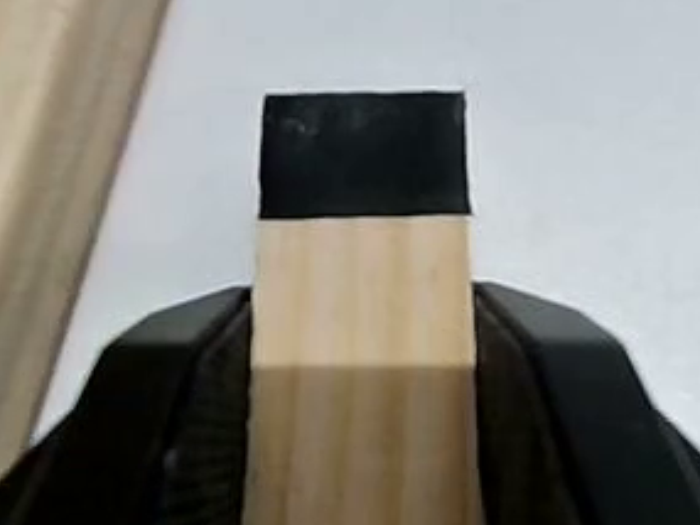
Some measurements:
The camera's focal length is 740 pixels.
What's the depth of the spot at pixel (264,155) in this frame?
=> About 100 mm.
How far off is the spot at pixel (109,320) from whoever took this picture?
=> About 117 mm.
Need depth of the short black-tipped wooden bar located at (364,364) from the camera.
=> About 90 mm.
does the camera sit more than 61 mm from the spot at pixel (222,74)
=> Yes.
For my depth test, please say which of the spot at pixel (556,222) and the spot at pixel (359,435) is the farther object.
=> The spot at pixel (556,222).
